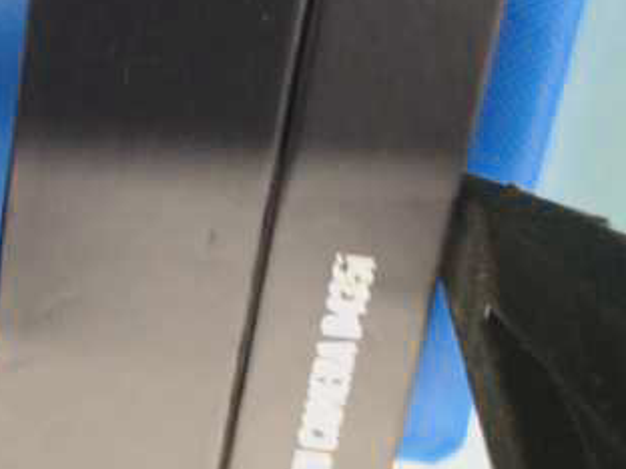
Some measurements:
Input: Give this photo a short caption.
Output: Grey box-like object against blue
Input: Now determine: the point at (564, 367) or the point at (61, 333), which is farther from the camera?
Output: the point at (61, 333)
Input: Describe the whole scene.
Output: A grey, box-like object with a dark seam running along it fills most of the view, with blocky white lettering on one face. Something bright blue shows behind it, and a dark shape, possibly part of the gripper, comes in from the right. The picture is blurry, and a pale greenish surface is visible in the top right.
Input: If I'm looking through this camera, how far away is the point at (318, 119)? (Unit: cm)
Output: 14.8 centimeters
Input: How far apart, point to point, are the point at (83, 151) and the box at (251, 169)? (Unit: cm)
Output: 1.9 centimeters
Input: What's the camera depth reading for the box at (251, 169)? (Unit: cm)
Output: 14.9 centimeters
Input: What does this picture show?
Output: It shows a blurry close-up of a grey, box-like object with white lettering, in front of something blue.
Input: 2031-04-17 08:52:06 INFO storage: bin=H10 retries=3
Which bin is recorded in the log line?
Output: The log line records bin H10.
